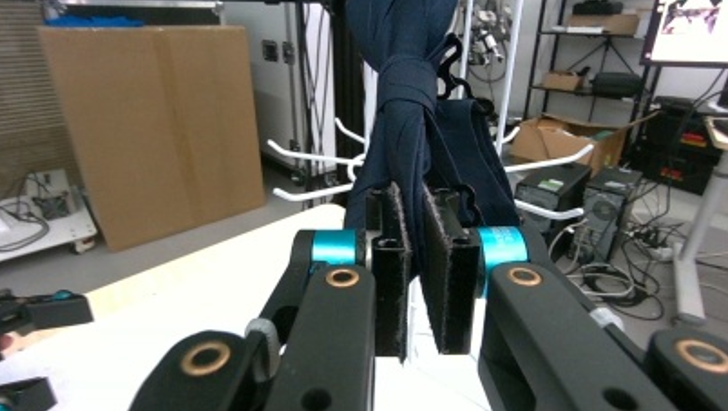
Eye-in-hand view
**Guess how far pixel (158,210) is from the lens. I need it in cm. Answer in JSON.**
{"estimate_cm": 184.7}

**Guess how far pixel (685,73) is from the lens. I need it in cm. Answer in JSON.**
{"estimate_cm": 236.2}

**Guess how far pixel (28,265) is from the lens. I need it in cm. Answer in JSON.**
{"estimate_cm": 171.2}

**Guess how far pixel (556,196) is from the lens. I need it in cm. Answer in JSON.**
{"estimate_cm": 141.9}

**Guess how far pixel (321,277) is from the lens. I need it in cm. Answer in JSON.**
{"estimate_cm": 6.9}

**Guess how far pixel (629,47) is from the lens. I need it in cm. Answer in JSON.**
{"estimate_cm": 261.8}

